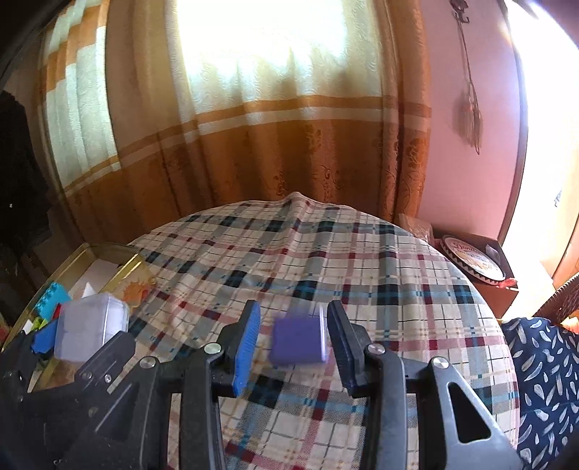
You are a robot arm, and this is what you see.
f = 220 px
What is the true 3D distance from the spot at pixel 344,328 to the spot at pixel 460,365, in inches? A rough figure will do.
The distance is about 5 inches.

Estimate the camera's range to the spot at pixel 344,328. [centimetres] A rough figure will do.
About 9 centimetres from the camera.

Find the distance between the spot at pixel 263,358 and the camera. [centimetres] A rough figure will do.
Somewhere near 16 centimetres.

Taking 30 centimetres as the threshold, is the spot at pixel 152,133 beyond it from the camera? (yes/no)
Yes

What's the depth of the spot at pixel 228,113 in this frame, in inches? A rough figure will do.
It's about 21 inches away.

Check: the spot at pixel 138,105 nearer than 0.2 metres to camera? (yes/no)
No

